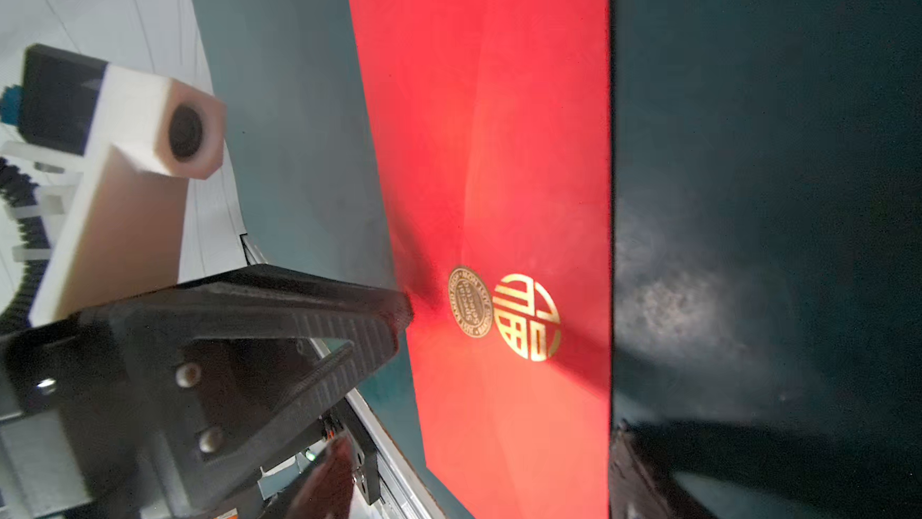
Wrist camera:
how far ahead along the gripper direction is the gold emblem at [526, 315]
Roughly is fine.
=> 1 inch.
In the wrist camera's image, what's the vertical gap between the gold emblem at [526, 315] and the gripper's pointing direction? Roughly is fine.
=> 1 inch up.
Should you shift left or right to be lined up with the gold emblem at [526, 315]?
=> Right.
